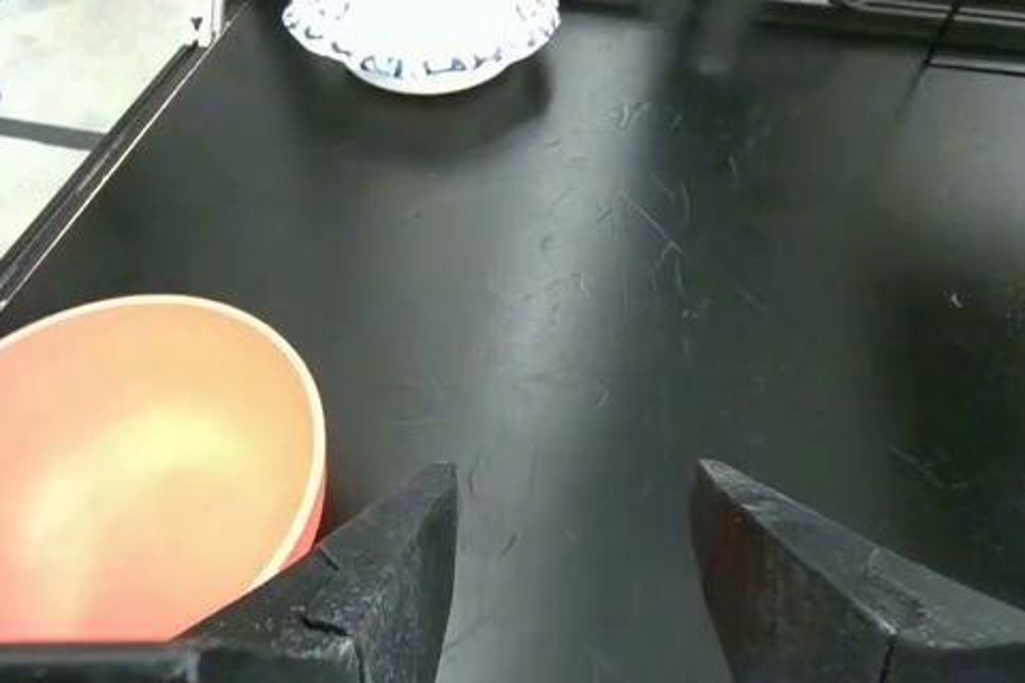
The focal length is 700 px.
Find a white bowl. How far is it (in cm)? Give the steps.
Position in the image: (421, 45)
Opposite edges: (306, 48), (539, 48)
Size in the image = 539 − 306 = 233 px
Actual size ≈ 14.9 cm
Depth = focal length × actual size / size in the image = 700 × 14.9 / 233 = 44.8 cm
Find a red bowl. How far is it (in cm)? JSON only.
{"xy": [88, 498], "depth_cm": 28.8}
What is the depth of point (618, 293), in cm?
37.3
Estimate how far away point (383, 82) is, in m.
0.442
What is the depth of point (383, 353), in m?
0.350
